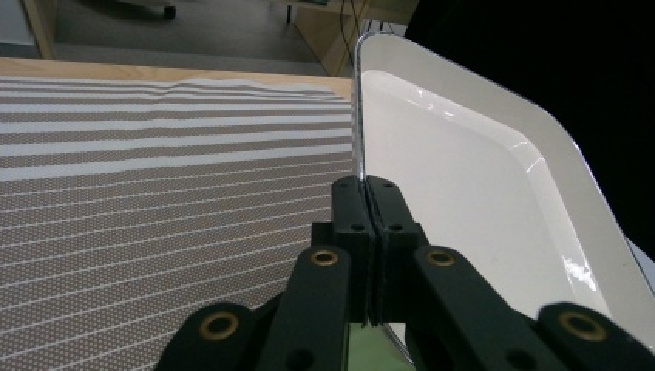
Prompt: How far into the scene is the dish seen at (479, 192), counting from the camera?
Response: Roughly 6.8in from the viewpoint.

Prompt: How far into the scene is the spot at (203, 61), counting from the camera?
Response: Roughly 56.0in from the viewpoint.

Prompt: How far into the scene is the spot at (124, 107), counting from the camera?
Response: Roughly 11.4in from the viewpoint.

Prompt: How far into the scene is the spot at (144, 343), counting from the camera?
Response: Roughly 7.0in from the viewpoint.

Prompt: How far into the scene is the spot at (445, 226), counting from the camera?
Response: Roughly 5.8in from the viewpoint.

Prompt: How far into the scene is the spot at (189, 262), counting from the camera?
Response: Roughly 8.5in from the viewpoint.

